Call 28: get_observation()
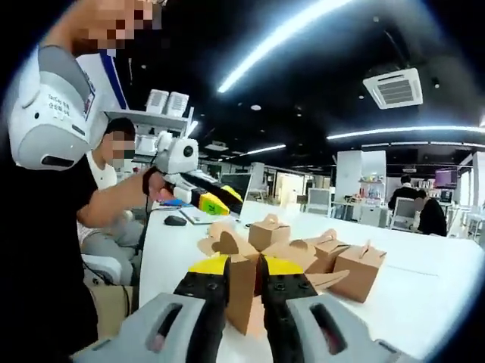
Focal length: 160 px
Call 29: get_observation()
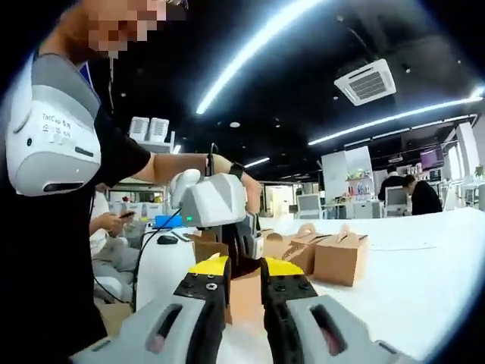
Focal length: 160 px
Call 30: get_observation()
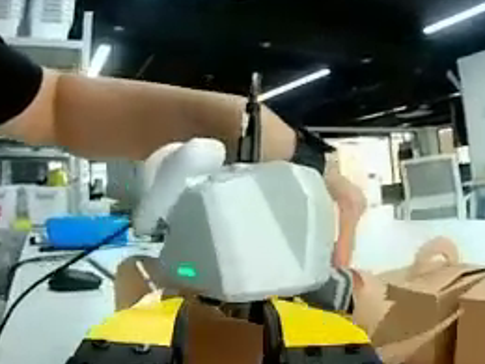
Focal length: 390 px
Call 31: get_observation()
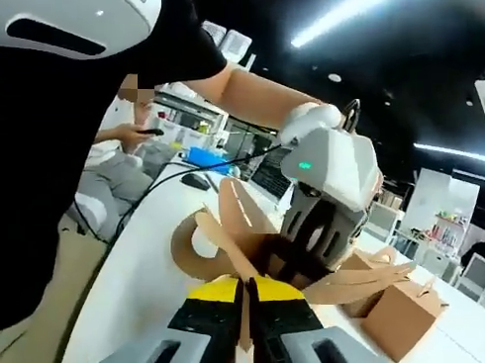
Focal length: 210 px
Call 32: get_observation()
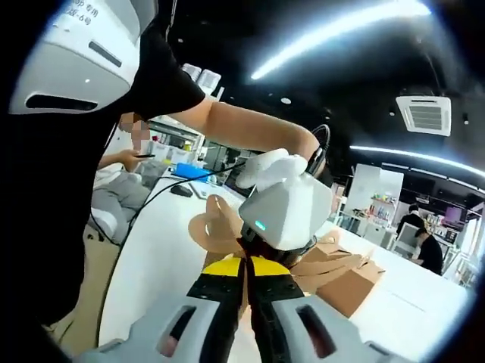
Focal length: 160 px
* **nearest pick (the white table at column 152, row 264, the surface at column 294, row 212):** The surface at column 294, row 212.
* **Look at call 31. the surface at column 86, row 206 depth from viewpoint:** 15 inches.
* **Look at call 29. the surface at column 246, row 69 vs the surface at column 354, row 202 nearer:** The surface at column 246, row 69.
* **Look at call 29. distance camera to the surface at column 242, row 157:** 209 inches.
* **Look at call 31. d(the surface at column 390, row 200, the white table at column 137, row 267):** 224 inches.
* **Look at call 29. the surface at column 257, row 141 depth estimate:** 167 inches.
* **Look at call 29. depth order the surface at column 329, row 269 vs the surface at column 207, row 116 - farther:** The surface at column 207, row 116.
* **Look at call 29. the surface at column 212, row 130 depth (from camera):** 145 inches.
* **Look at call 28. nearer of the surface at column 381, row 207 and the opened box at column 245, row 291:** The opened box at column 245, row 291.
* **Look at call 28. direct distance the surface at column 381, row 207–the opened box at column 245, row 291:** 126 inches.
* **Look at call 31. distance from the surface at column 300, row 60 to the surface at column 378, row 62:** 51 inches.
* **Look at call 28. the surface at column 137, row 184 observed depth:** 12 inches.
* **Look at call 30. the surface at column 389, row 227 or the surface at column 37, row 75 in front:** The surface at column 37, row 75.
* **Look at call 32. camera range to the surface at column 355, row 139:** 126 inches.
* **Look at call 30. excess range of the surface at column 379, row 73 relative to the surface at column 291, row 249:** 191 inches.
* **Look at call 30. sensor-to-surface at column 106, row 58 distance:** 179 inches.
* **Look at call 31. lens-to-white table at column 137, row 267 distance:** 8 inches.
